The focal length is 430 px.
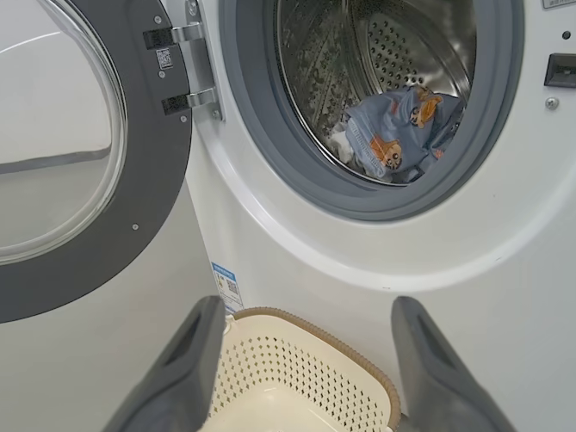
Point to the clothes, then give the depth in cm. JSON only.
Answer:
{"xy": [398, 133], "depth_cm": 48.9}

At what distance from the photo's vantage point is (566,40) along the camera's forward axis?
0.849 feet

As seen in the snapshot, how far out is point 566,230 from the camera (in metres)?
0.289

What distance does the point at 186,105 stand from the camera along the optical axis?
0.510 metres

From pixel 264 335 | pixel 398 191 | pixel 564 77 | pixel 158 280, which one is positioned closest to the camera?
pixel 564 77

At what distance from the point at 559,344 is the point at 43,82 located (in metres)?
0.510

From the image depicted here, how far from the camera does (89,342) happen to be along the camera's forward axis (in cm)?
75.4

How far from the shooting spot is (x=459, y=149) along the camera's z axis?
1.110 feet

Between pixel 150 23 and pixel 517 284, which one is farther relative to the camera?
pixel 150 23

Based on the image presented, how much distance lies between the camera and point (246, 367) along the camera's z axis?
1.963 ft

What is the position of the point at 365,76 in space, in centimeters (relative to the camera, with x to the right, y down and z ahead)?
(11.5, -21.0, 64.3)

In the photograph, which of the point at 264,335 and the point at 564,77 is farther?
the point at 264,335

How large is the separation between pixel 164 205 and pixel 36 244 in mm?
146

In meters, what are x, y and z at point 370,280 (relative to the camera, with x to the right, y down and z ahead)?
(0.091, 0.072, 0.467)

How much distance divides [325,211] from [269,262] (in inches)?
5.30

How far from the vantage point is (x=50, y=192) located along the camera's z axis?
444mm

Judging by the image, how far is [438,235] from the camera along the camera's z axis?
38.9 cm

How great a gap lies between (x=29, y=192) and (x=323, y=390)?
423 mm
